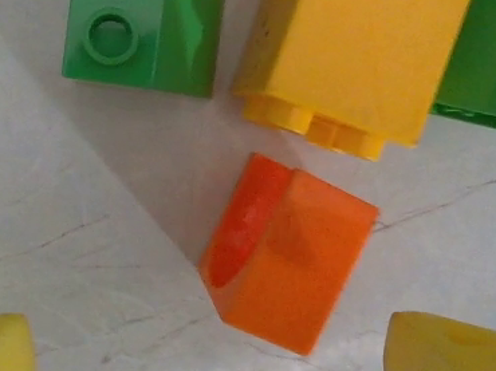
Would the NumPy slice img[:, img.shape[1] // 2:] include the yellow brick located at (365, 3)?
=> yes
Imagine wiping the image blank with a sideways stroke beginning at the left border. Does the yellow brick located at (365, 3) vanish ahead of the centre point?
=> no
